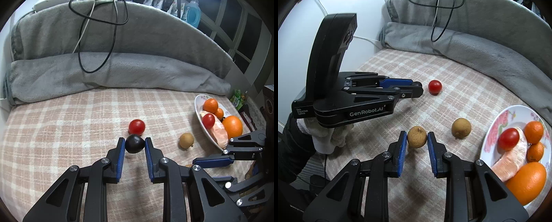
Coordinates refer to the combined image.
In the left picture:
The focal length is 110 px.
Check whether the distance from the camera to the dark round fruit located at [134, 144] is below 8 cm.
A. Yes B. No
B. No
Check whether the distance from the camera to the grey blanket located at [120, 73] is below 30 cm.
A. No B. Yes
B. Yes
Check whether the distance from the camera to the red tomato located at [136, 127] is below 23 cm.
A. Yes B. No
A. Yes
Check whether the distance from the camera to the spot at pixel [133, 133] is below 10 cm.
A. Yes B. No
B. No
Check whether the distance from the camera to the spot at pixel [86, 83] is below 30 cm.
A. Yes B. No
A. Yes
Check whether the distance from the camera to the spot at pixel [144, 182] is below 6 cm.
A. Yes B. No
B. No
